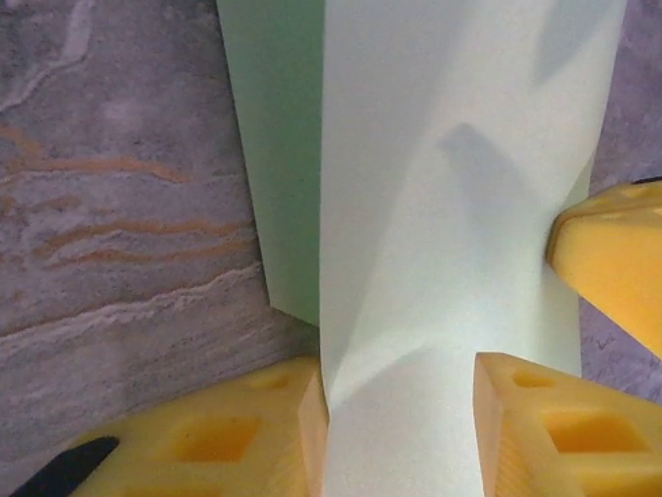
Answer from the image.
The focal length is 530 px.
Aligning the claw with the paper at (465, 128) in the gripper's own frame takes 1.3 centimeters to the right and 3.6 centimeters up.
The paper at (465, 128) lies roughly 4.9 centimeters from the fingertips.
